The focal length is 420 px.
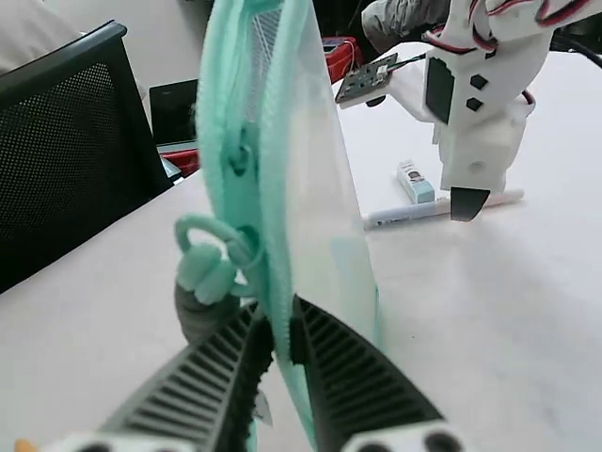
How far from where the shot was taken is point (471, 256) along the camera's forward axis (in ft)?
1.02

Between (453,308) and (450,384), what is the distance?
5.5 centimetres

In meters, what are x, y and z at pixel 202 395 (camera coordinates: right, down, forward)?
(-0.021, 0.036, 0.090)

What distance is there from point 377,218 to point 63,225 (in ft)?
1.51

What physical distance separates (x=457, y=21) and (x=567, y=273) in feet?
0.59

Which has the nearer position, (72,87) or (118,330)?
(118,330)

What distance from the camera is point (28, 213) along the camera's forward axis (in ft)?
1.78

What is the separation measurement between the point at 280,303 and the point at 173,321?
0.24 metres

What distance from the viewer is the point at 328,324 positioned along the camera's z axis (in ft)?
0.38

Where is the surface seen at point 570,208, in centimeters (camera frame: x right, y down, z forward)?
(20.6, -1.4, 32.7)

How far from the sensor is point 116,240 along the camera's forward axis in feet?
1.43

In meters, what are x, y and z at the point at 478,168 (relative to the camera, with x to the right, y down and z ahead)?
(0.112, -0.038, 0.271)

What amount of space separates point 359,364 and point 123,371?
26.1cm

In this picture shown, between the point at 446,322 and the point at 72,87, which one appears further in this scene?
the point at 72,87

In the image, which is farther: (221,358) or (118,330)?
(118,330)

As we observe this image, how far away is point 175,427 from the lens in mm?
82

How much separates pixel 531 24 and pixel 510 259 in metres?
0.16

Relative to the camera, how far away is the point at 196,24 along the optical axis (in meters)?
2.22

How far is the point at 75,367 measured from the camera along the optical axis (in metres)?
0.32

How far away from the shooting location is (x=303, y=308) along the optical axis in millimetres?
125

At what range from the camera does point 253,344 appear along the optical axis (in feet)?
0.36

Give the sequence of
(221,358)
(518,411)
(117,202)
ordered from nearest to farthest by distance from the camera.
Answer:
1. (221,358)
2. (518,411)
3. (117,202)

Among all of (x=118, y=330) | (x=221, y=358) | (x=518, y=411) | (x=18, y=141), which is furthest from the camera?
(x=18, y=141)
